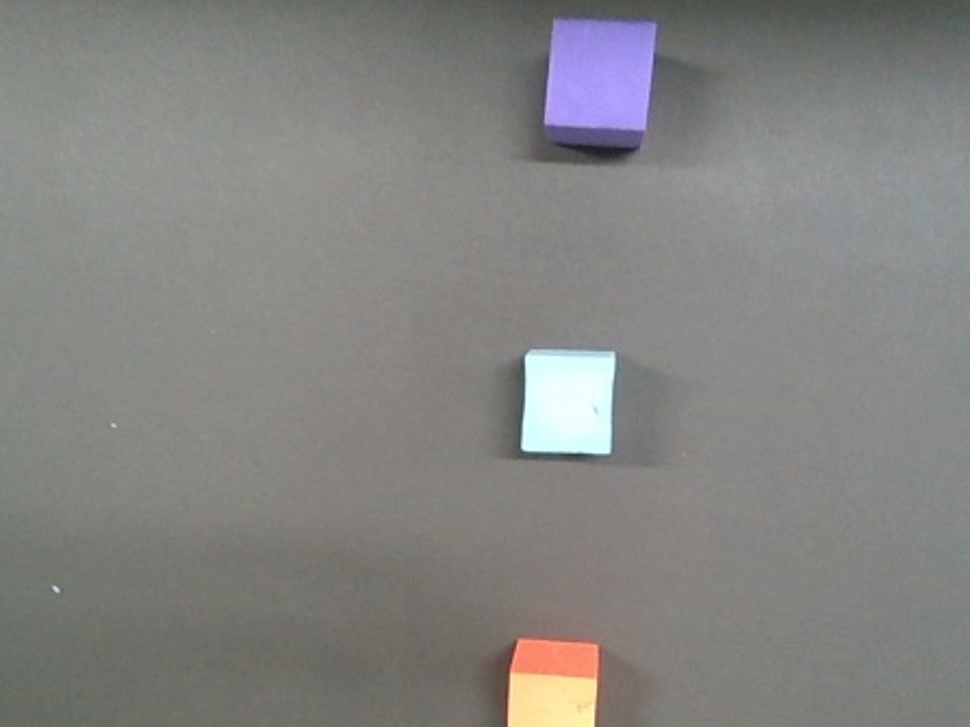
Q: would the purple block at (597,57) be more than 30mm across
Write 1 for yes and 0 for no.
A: 1
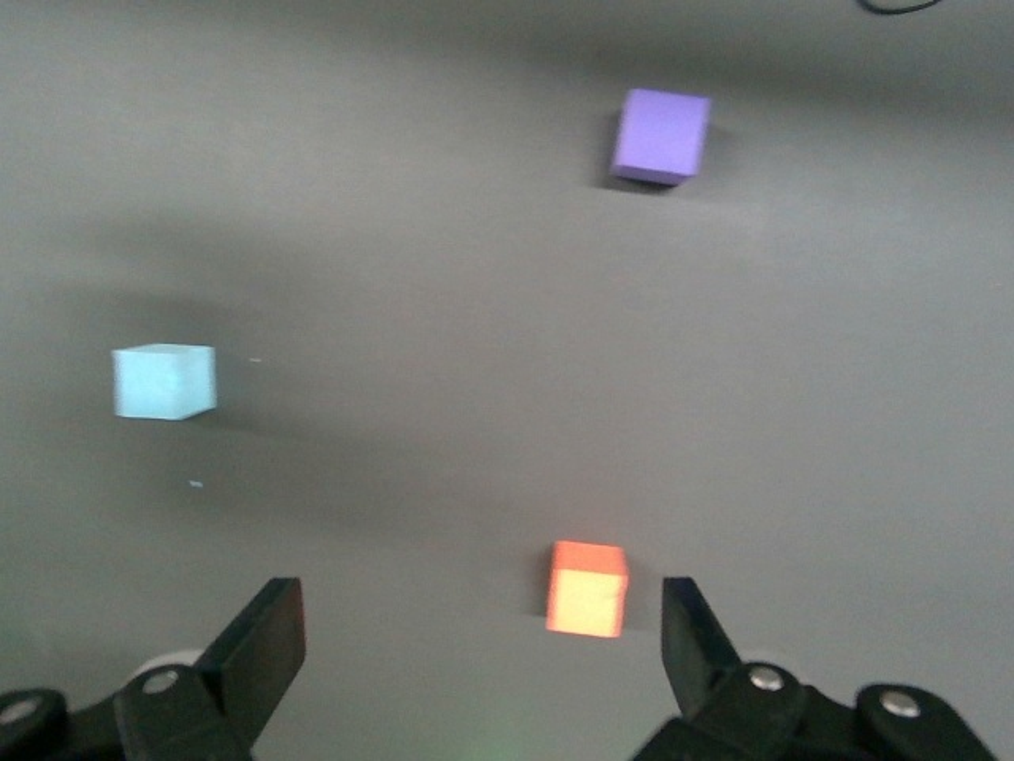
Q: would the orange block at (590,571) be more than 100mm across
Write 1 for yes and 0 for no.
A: 0
